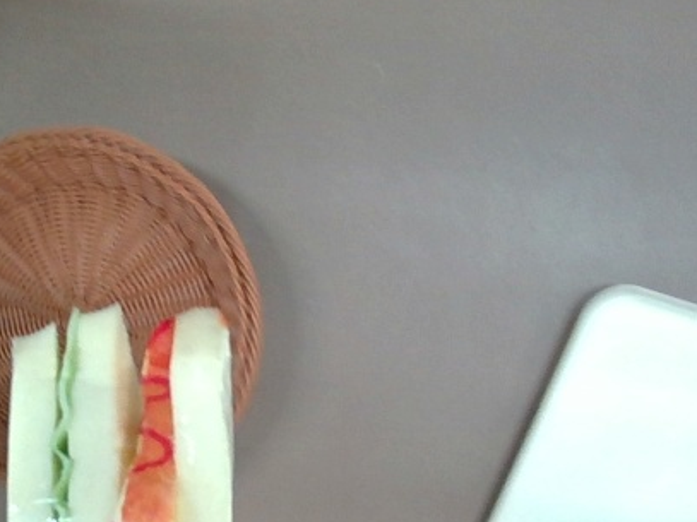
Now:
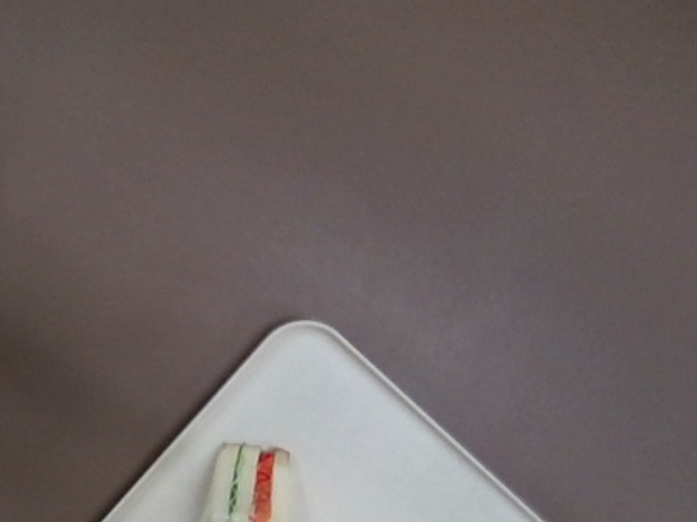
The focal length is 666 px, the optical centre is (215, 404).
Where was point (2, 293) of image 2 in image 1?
[350, 370]
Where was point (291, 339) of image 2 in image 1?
[605, 307]
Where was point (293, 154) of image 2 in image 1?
[548, 164]
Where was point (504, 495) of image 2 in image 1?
out of view
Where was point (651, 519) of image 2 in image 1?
out of view
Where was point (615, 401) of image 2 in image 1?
out of view
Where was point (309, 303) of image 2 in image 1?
[604, 274]
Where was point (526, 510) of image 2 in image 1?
out of view
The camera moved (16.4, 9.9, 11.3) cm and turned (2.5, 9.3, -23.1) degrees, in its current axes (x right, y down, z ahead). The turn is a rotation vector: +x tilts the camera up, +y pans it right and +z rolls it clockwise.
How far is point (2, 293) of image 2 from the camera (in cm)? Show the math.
Match in image 1: (350, 370)
Lens distortion: small
With the camera's turn undone = (350, 370) rotated by (-2.5, -9.3, 23.1) degrees = (240, 432)
Disparity in x = 240 - 2 = 238 px
Pixels from centre = 240 - 215 = 25 px
Depth = (focal length × move right - pixels from centre × move ahead) / disparity = (666 × 16.4 - 25 × 11.3) / 238 = (10922.4 - 282.5) / 238 = 10639.9 / 238 = 44.7 cm
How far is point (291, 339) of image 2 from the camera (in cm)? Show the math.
Match in image 1: (605, 307)
Lens distortion: small
With the camera's turn undone = (605, 307) rotated by (-2.5, -9.3, 23.1) degrees = (474, 470)
Disparity in x = 474 - 291 = 183 px
Pixels from centre = 474 - 215 = 259 px
Depth = (focal length × move right - pixels from centre × move ahead) / disparity = (666 × 16.4 - 259 × 11.3) / 183 = (10922.4 - 2926.7) / 183 = 7995.7 / 183 = 43.7 cm
